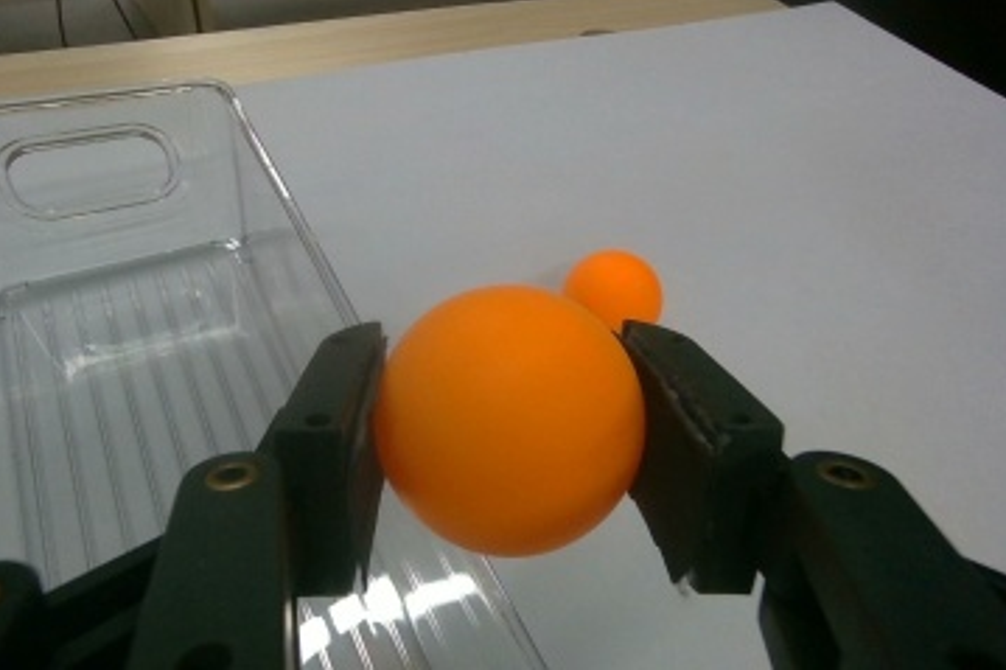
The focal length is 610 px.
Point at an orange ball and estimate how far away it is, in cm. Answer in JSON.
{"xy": [508, 419], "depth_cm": 6.9}
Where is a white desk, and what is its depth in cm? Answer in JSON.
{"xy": [758, 180], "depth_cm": 35.3}
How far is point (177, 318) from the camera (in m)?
0.233
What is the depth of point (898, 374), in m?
0.272
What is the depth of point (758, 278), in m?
0.299
